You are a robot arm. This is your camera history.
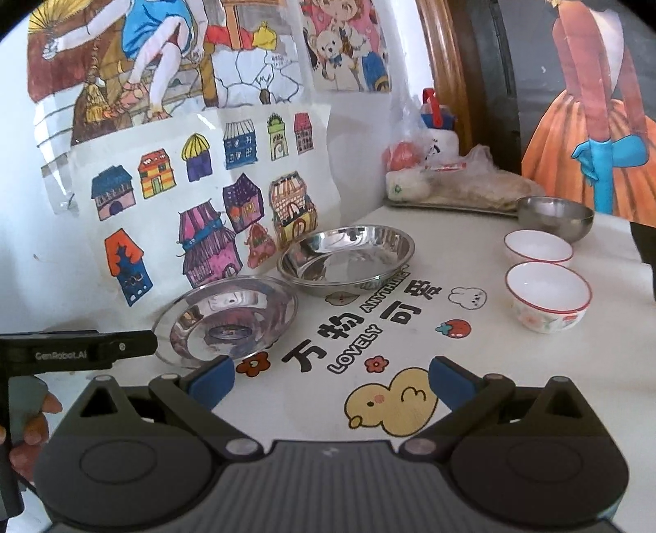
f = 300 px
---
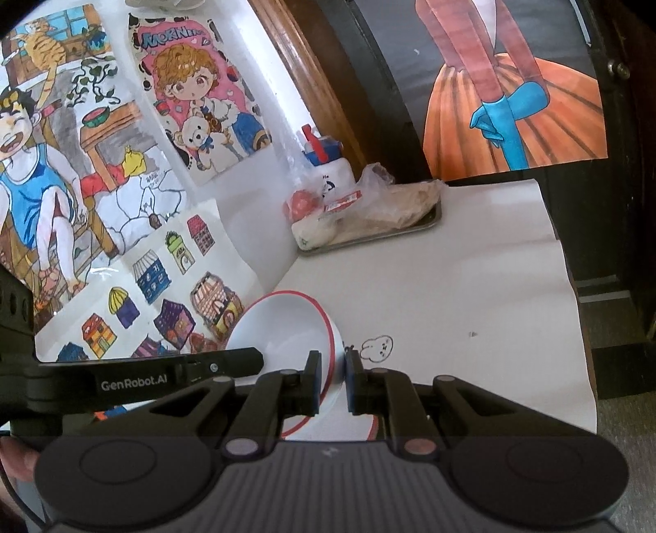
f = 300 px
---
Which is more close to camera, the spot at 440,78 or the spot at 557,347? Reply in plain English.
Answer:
The spot at 557,347, by the look of it.
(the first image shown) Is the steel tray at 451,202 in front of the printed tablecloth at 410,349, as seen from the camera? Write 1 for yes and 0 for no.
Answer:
0
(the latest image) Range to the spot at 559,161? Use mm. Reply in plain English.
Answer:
The camera is 645 mm from the spot at 559,161.
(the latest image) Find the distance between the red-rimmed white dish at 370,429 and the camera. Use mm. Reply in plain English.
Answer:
Around 249 mm.
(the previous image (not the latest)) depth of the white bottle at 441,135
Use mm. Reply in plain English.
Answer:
It's 542 mm away.
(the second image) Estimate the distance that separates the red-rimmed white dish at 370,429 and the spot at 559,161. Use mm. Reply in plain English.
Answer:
approx 892 mm
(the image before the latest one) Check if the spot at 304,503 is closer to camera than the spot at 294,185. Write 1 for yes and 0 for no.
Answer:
1
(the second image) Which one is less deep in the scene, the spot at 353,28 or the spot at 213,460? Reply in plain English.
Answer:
The closer one is the spot at 213,460.
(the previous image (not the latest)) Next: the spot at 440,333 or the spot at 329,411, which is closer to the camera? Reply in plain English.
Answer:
The spot at 329,411.
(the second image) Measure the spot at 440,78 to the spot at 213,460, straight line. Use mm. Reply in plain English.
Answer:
I'd say 893 mm.
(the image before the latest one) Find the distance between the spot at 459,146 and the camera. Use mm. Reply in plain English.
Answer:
Approximately 602 mm.
